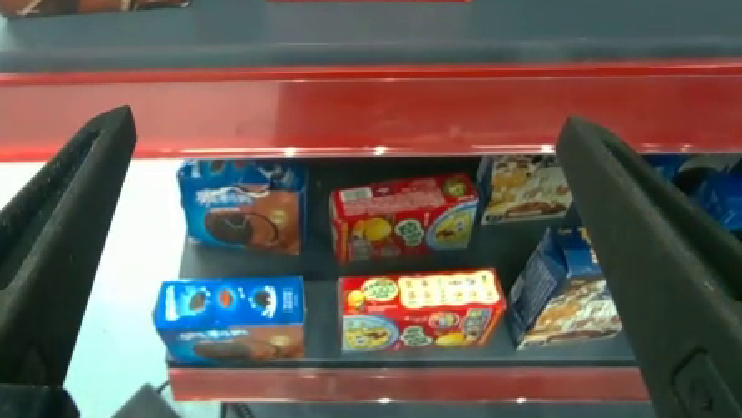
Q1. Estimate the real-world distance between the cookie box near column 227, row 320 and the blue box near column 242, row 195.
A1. Around 5.2 inches.

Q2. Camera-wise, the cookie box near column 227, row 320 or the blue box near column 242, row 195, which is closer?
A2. The cookie box.

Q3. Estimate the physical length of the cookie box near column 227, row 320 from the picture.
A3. Around 5.3 inches.

